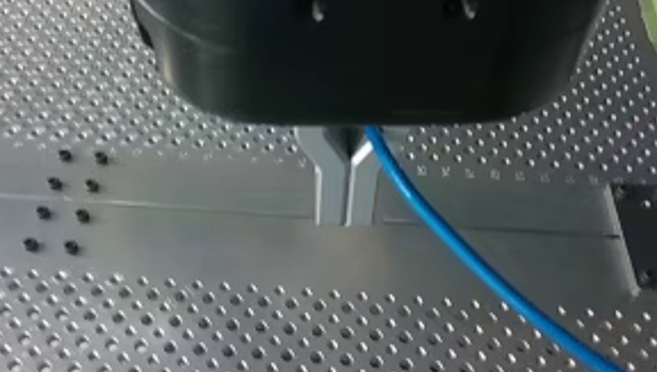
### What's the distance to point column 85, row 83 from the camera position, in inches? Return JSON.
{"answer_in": 24.5}

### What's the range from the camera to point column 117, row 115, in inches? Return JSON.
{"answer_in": 23.6}

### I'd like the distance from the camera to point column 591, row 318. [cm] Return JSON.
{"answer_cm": 50.1}

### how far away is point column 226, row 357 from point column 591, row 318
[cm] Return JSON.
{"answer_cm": 25.7}

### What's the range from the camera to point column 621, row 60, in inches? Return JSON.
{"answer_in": 26.8}

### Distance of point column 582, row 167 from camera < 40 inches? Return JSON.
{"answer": true}

